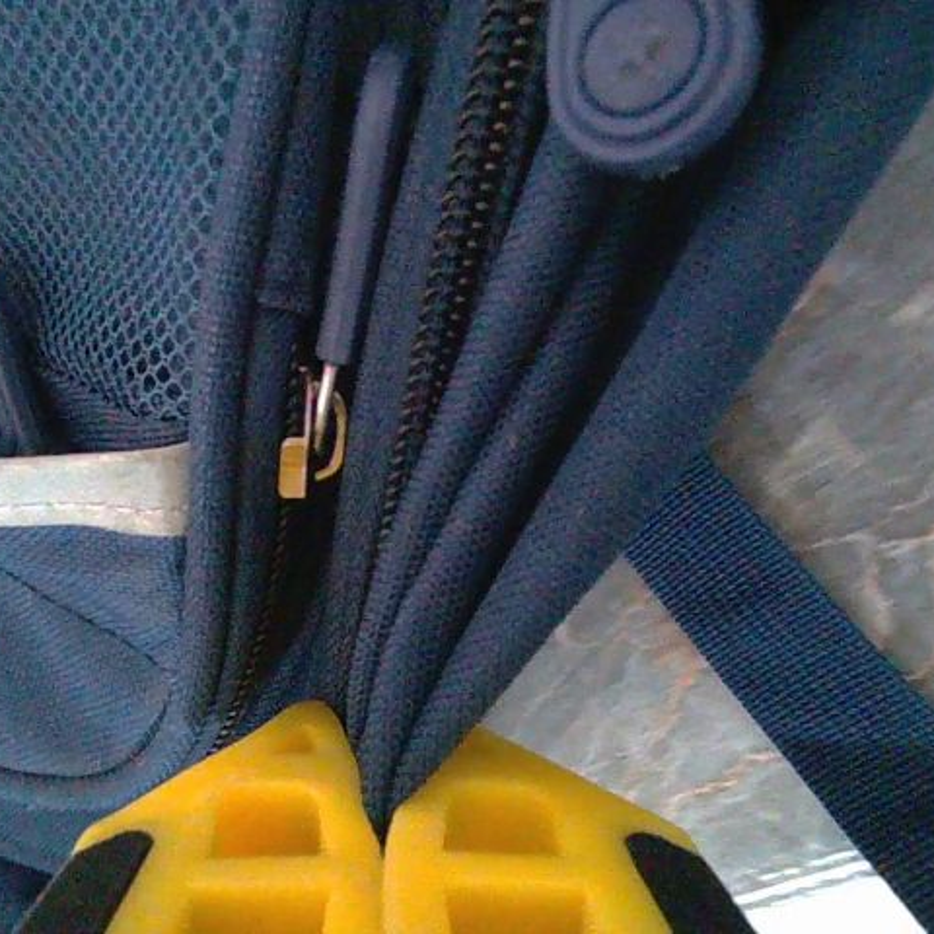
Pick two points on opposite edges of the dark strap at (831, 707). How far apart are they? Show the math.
Actual size ~ 2.2 cm
Edges: (781, 750), (887, 661)
Apparent size = sqrt((887 - 781)**2 + (750 - 661)**2) = 138 px
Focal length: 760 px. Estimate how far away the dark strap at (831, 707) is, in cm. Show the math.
Depth = focal length * actual size / apparent size = 760 * 2.2 / 138 = 12.1 cm
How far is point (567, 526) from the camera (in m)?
0.064
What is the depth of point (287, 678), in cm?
9.9
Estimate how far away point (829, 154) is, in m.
0.053
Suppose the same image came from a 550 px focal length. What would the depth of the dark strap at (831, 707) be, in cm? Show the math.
Depth = focal length * actual size / apparent size = 550 * 2.2 / 138 = 8.8 cm
